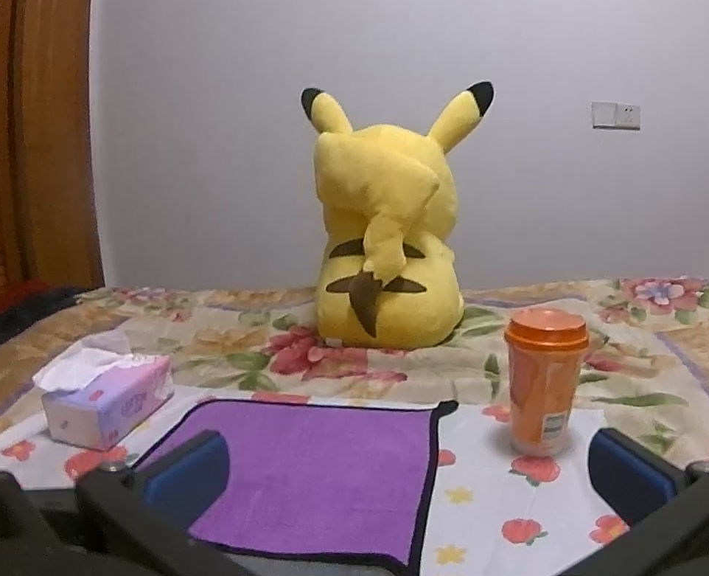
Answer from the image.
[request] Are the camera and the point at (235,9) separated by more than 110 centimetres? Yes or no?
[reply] yes
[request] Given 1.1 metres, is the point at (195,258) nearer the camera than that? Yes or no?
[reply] no
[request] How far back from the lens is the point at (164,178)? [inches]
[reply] approx. 78.5 inches
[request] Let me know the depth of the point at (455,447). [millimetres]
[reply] approx. 531 millimetres
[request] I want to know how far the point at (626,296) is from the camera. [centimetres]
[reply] approx. 99.4 centimetres
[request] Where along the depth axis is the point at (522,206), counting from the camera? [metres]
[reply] approx. 1.763 metres
